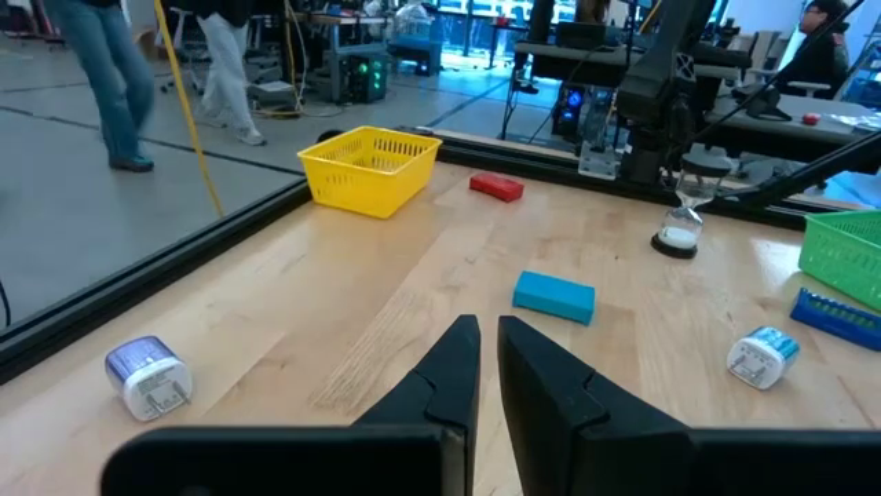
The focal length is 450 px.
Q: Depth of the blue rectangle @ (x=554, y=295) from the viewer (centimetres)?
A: 34.9 centimetres
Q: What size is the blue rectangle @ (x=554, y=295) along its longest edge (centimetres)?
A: 6.2 centimetres
